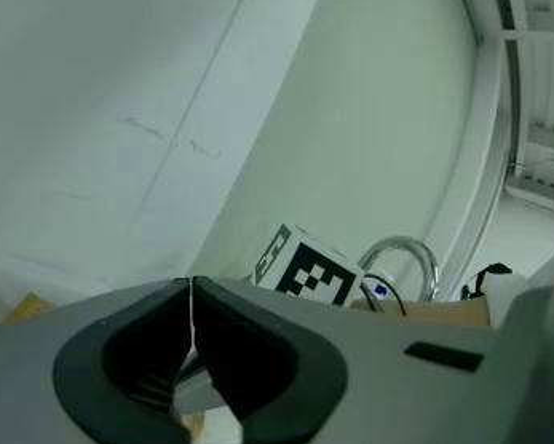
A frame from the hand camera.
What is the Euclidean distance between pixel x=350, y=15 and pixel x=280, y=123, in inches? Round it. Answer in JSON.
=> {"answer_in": 14}
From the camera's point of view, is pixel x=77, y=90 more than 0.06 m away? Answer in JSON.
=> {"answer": true}
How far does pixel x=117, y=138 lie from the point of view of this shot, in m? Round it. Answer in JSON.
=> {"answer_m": 0.18}
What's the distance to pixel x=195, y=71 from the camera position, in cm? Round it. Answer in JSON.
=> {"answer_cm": 20}
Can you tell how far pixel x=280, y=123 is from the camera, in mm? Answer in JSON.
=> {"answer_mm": 467}
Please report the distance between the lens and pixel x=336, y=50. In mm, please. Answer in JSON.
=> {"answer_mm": 486}
